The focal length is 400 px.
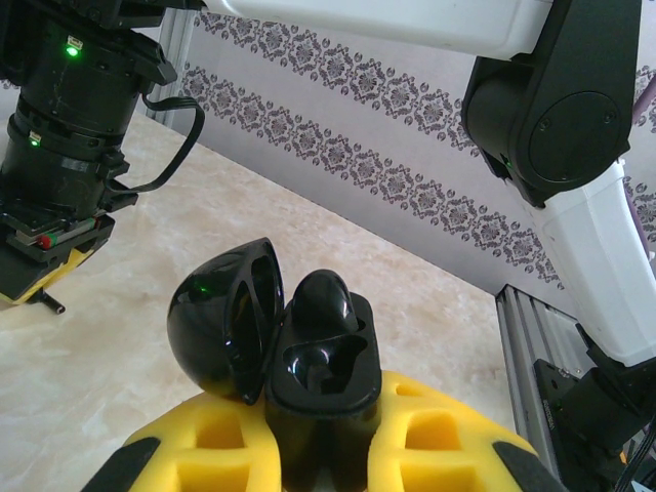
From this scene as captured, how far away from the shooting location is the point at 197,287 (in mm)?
72

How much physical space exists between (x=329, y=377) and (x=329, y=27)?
0.195 m

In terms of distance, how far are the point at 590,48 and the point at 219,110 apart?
67.3 centimetres

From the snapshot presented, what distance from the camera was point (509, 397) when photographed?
1.414 ft

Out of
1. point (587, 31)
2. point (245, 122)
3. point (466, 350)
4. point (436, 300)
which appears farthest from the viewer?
point (245, 122)

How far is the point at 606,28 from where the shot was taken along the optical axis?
0.191 metres

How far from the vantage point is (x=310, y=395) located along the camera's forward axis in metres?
0.066

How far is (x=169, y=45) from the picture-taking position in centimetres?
72.2

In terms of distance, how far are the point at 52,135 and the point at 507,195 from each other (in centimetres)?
62.8

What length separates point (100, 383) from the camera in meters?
0.268

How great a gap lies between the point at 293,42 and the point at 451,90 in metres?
0.274

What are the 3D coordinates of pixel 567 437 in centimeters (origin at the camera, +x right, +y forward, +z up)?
(24.5, 39.6, -18.7)

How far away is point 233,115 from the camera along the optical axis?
0.756m

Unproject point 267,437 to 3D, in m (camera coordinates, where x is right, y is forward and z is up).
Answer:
(-0.008, 0.063, -0.029)

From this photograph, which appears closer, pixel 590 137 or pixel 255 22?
pixel 590 137

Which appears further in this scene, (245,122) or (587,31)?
(245,122)

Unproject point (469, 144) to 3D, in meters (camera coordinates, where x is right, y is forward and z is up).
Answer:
(0.239, 0.646, 0.169)

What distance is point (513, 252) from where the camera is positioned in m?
0.683

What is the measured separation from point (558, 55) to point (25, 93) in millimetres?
279

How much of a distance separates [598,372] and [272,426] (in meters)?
0.444

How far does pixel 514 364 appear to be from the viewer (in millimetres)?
500

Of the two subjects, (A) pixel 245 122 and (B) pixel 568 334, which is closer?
(B) pixel 568 334

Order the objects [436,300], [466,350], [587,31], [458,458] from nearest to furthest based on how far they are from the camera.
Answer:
1. [458,458]
2. [587,31]
3. [466,350]
4. [436,300]
